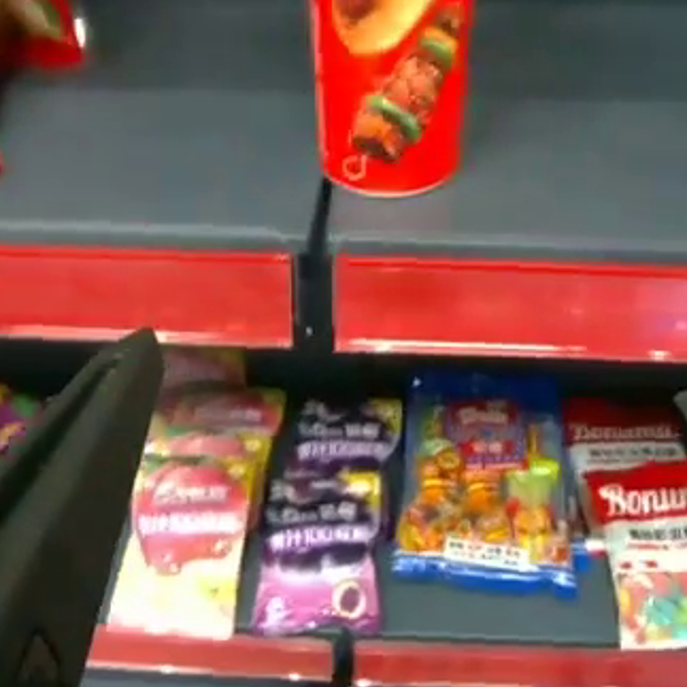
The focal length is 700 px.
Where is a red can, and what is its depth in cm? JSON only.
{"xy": [390, 37], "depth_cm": 26.6}
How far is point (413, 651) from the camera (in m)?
0.596
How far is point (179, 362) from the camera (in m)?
0.755
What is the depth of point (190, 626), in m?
0.601
